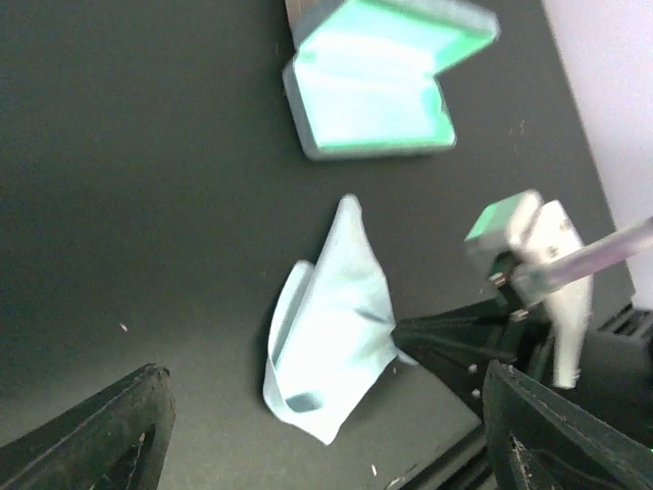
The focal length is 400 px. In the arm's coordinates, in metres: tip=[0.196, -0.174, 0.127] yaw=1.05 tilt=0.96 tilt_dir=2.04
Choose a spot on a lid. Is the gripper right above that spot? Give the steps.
Lid: pixel (432, 35)
Where the gripper would land: (169, 379)
Error right in the picture: about 0.132 m
Error up in the picture: about 0.236 m
Picture right, in the arm's axes = (cos(yaw), sin(yaw)) = (cos(1.05), sin(1.05)) = (0.498, 0.867)
Picture up, in the arm's axes = (-sin(yaw), cos(yaw)) = (-0.867, 0.498)
Move = error right * picture right + error up * picture up = 0.132 * (0.498, 0.867) + 0.236 * (-0.867, 0.498) = (-0.139, 0.232) m
Goal = tip + move = (0.196, -0.174) + (-0.139, 0.232) = (0.057, 0.058) m
Length of the move = sqrt((-0.139)^2 + 0.232^2) = 0.270 m
Lined up (within 0.02 m)? 0.270 >= 0.02, so no
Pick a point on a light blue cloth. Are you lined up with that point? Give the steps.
Light blue cloth: pixel (332, 347)
Where the gripper would land: (169, 379)
Error right in the picture: about 0.093 m
Error up in the picture: about 0.020 m
Picture right, in the arm's axes = (cos(yaw), sin(yaw)) = (cos(1.05), sin(1.05)) = (0.498, 0.867)
Picture up, in the arm's axes = (-sin(yaw), cos(yaw)) = (-0.867, 0.498)
Move = error right * picture right + error up * picture up = 0.093 * (0.498, 0.867) + 0.020 * (-0.867, 0.498) = (0.029, 0.091) m
Goal = tip + move = (0.196, -0.174) + (0.029, 0.091) = (0.225, -0.083) m
Length of the move = sqrt(0.029^2 + 0.091^2) = 0.096 m
Lined up (within 0.02 m)? 0.096 >= 0.02, so no
